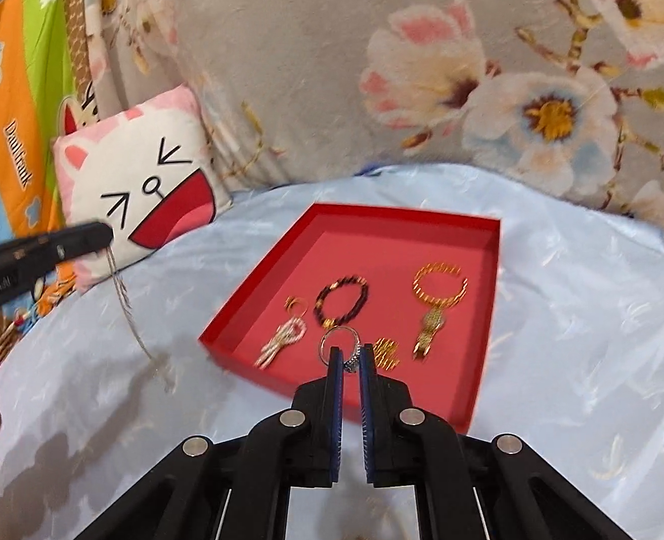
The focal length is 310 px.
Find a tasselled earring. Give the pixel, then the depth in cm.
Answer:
(281,338), 29.8 cm

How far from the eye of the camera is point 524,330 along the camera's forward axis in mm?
258

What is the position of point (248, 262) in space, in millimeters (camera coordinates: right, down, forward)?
(-120, -11, 440)

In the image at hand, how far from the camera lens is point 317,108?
17.44 inches

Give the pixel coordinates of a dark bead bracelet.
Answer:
[343,301]

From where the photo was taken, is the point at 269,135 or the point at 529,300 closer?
the point at 529,300

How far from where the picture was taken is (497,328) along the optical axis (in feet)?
0.88

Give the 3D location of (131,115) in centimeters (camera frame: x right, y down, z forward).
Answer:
(-41.8, -31.9, 48.9)

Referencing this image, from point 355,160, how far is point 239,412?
411 millimetres

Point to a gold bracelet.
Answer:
[439,284]

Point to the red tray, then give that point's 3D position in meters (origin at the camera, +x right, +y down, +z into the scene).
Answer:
[401,215], at (0.082, -0.066, 0.365)

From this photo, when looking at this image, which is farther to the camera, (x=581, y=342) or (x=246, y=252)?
(x=246, y=252)

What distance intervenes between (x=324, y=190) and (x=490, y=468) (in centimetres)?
49.4

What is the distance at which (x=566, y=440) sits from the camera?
0.547 ft

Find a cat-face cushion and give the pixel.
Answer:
[143, 176]

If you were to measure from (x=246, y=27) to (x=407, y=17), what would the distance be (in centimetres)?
25.4

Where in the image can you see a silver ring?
(338, 338)

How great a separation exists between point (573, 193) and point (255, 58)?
1.714 feet

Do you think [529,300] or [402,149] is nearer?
[529,300]

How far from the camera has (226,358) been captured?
0.26 meters

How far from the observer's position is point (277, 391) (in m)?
0.26

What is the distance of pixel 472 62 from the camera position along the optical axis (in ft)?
0.93

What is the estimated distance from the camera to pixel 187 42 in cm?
43.2
